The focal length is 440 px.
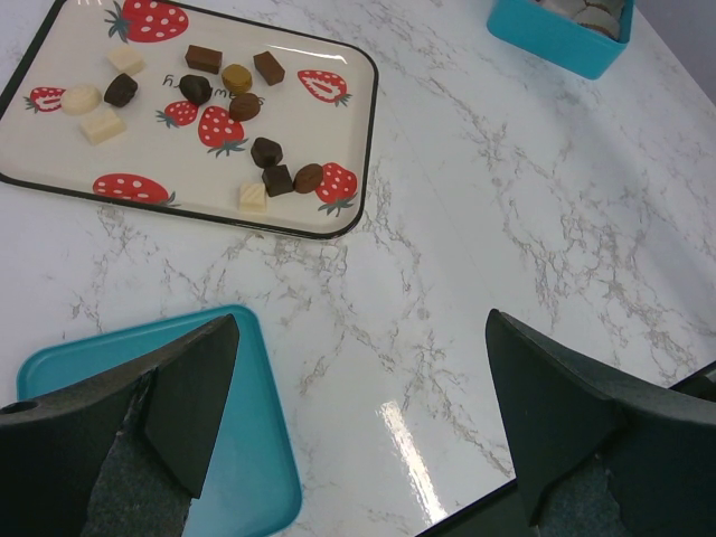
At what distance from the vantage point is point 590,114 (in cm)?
59.4

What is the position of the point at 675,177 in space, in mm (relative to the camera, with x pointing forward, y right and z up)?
(582, 418, 125)

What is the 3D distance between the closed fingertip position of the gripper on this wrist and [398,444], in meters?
0.268

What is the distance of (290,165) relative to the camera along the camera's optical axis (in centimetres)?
46.0

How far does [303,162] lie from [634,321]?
15.84 inches

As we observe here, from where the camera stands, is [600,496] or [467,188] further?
[467,188]

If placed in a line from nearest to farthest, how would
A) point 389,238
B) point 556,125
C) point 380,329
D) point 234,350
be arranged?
point 234,350 < point 380,329 < point 389,238 < point 556,125

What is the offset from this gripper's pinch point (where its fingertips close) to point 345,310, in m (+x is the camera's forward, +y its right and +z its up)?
(0.266, -0.016, -0.020)

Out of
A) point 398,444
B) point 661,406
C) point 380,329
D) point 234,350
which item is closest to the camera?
point 661,406

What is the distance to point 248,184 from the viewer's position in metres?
0.430

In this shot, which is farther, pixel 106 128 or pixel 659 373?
pixel 659 373

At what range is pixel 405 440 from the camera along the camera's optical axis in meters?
0.382

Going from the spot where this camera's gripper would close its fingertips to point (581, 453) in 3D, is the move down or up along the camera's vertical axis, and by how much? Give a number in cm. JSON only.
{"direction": "down", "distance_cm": 1.7}

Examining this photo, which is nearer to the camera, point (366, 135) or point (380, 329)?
point (380, 329)

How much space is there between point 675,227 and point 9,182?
72.8 centimetres

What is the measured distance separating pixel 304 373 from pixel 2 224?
0.965 ft

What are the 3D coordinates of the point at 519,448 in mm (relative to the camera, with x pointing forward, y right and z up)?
(117, 42, -48)

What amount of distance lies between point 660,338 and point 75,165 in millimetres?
630

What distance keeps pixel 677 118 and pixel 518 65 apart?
25.3cm

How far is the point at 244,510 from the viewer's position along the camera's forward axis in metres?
0.335

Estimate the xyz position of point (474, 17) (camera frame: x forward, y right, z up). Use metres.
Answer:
(0.621, 0.158, 0.362)

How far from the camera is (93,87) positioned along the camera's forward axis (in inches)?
17.14

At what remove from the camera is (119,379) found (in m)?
0.089

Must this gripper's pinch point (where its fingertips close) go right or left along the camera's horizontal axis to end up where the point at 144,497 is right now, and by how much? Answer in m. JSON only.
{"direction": "left", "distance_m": 0.043}

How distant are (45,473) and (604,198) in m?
0.601

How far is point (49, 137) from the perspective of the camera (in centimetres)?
41.5

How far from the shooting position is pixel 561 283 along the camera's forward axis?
478mm
